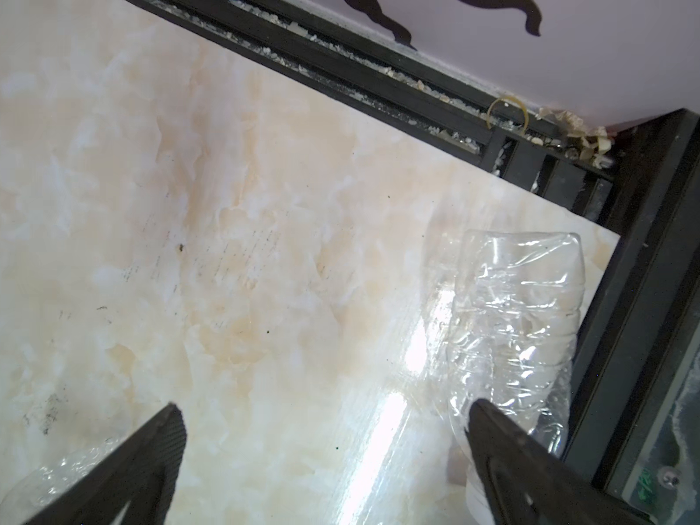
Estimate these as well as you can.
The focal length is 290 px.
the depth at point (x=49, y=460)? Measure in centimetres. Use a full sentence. Measured from the camera, point (x=49, y=460) is 18.8 centimeters away.
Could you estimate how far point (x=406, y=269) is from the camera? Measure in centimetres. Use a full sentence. The picture puts point (x=406, y=269) at a depth of 19.4 centimeters.
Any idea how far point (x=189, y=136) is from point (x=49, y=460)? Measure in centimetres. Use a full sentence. Point (x=189, y=136) and point (x=49, y=460) sit about 22.6 centimeters from each other.
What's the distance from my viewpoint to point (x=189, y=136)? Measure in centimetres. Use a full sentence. The estimated depth of point (x=189, y=136) from the camera is 18.2 centimeters.
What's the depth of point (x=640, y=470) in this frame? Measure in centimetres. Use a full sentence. The scene depth at point (x=640, y=470) is 20.1 centimeters.
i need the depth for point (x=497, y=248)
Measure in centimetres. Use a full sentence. The depth of point (x=497, y=248) is 19.3 centimeters.
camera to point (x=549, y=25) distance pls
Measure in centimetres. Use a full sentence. Point (x=549, y=25) has a depth from the camera of 17.4 centimeters.
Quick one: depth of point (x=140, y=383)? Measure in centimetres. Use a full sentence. The depth of point (x=140, y=383) is 18.8 centimeters.
